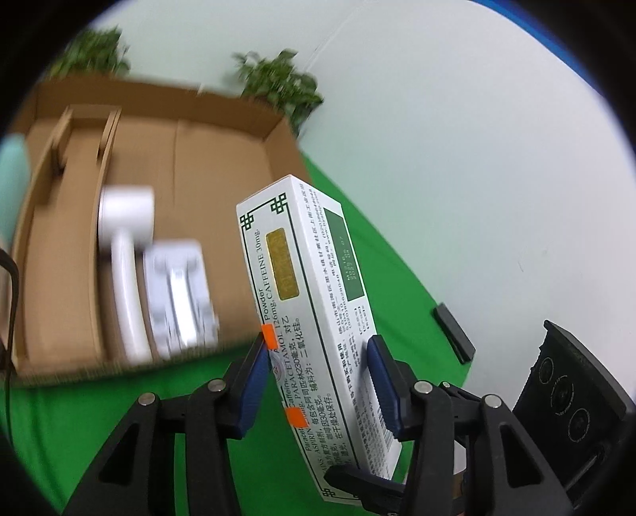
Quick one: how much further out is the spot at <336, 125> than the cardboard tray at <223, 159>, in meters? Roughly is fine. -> 0.51
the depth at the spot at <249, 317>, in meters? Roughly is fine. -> 0.26
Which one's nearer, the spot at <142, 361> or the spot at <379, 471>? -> spot at <379, 471>
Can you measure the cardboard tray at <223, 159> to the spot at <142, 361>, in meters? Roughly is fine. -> 0.30
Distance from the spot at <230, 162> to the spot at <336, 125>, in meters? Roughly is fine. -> 0.69
